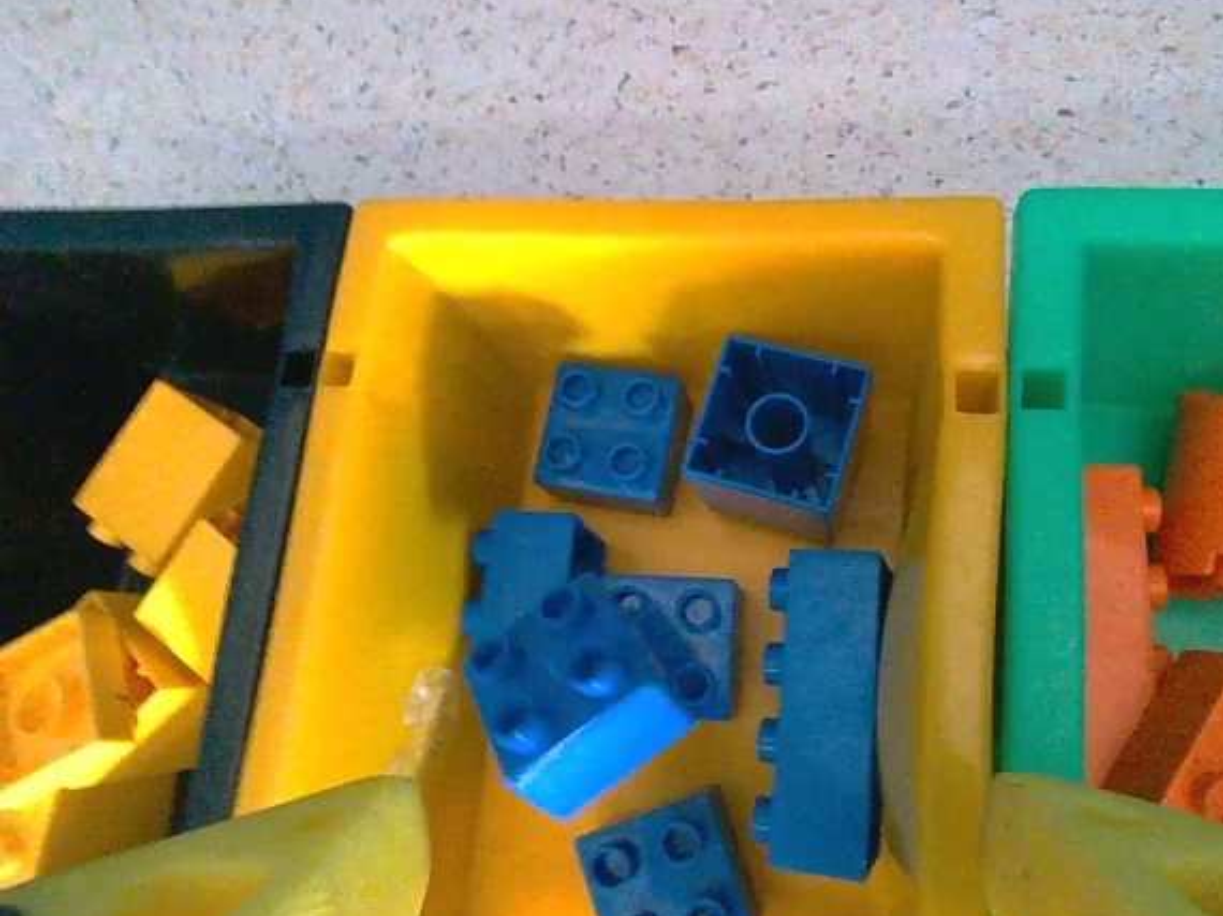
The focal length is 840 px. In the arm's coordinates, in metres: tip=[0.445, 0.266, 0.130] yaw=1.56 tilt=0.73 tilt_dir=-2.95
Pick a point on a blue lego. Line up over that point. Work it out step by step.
Blue lego: pixel (670, 889)
Going straight down, the gripper lands at: (770, 775)
Offset right in the image ≈ -0.023 m
Offset up in the image ≈ -0.024 m
Image right, in the arm's axes = (cos(yaw), sin(yaw)) = (cos(1.56), sin(1.56)) = (0.011, 1.000)
Image up, in the arm's axes = (-sin(yaw), cos(yaw)) = (-1.000, 0.011)
Move = offset right * image right + offset up * image up = -0.023 * (0.011, 1.000) + (-0.024) * (-1.000, 0.011) = (0.024, -0.023) m
Goal = tip + move = (0.445, 0.266) + (0.024, -0.023) = (0.469, 0.243) m
Length of the move = sqrt(0.024^2 + (-0.023)^2) = 0.033 m
Lined up before moving (within 0.02 m)? 0.033 >= 0.02, so no
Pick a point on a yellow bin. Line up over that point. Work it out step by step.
Yellow bin: pixel (464, 303)
Going straight down, the gripper lands at: (770, 775)
Offset right in the image ≈ -0.059 m
Offset up in the image ≈ 0.096 m
Image right, in the arm's axes = (cos(yaw), sin(yaw)) = (cos(1.56), sin(1.56)) = (0.011, 1.000)
Image up, in the arm's axes = (-sin(yaw), cos(yaw)) = (-1.000, 0.011)
Move = offset right * image right + offset up * image up = -0.059 * (0.011, 1.000) + 0.096 * (-1.000, 0.011) = (-0.097, -0.058) m
Goal = tip + move = (0.445, 0.266) + (-0.097, -0.058) = (0.348, 0.208) m
Length of the move = sqrt((-0.097)^2 + (-0.058)^2) = 0.113 m
Lined up before moving (within 0.02 m)? 0.113 >= 0.02, so no
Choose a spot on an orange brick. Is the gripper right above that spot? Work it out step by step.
Orange brick: pixel (1123, 509)
Going straight down, the gripper lands at: (770, 775)
Offset right in the image ≈ 0.071 m
Offset up in the image ≈ 0.051 m
Image right, in the arm's axes = (cos(yaw), sin(yaw)) = (cos(1.56), sin(1.56)) = (0.011, 1.000)
Image up, in the arm's axes = (-sin(yaw), cos(yaw)) = (-1.000, 0.011)
Move = offset right * image right + offset up * image up = 0.071 * (0.011, 1.000) + 0.051 * (-1.000, 0.011) = (-0.050, 0.072) m
Goal = tip + move = (0.445, 0.266) + (-0.050, 0.072) = (0.395, 0.338) m
Length of the move = sqrt((-0.050)^2 + 0.072^2) = 0.088 m
Lined up (within 0.02 m)? 0.088 >= 0.02, so no
